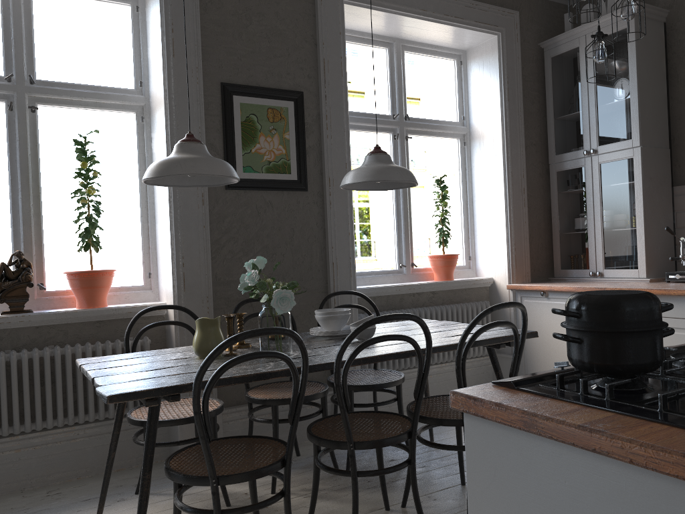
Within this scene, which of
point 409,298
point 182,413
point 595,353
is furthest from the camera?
point 409,298

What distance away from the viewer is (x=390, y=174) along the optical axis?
2.69 metres

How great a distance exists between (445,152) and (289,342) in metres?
7.36

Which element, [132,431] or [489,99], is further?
[489,99]

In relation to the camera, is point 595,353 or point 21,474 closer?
point 595,353

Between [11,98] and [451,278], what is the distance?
10.0 feet

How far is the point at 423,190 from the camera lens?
908cm

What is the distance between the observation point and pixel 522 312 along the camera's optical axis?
2.44m

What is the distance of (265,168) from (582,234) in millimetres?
2457

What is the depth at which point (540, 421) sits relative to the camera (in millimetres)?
957

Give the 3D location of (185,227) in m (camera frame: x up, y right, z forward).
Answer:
(0.16, -1.01, 3.27)

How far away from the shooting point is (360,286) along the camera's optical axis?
4272mm

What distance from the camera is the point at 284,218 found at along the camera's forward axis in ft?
11.8

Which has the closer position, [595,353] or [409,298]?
[595,353]

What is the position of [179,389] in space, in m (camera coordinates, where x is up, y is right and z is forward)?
(-0.44, -0.62, 1.96)

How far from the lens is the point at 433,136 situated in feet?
15.5

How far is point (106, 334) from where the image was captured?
3.27m

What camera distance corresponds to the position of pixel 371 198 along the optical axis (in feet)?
28.2

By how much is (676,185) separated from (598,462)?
3947 mm

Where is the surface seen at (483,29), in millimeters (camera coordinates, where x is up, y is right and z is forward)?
(1709, 867, 4458)

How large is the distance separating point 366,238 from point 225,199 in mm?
5173

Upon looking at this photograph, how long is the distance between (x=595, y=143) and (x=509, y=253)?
1.01 m

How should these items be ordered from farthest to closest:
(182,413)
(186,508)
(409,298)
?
(409,298), (182,413), (186,508)
